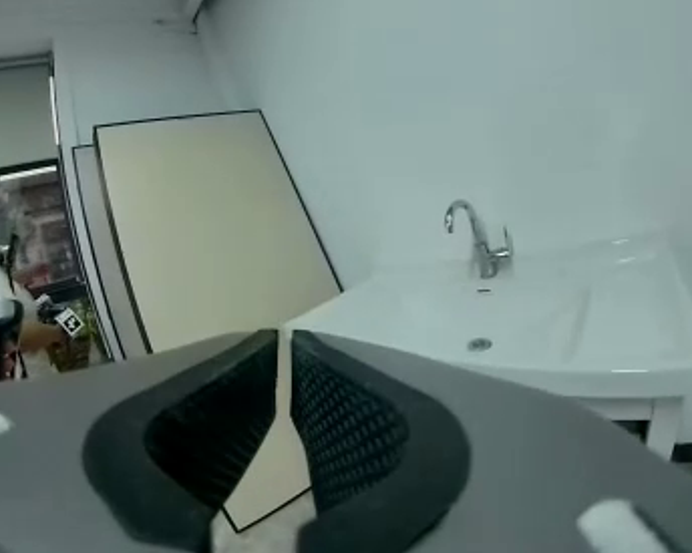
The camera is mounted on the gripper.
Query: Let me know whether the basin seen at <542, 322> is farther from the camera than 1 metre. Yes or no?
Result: no
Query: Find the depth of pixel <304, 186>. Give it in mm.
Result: 1525 millimetres
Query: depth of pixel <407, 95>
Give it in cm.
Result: 97.3 centimetres
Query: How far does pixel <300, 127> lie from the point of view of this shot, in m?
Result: 1.386 metres
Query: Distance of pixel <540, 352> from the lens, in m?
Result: 0.556 metres
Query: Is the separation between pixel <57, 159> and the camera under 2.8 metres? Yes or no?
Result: yes
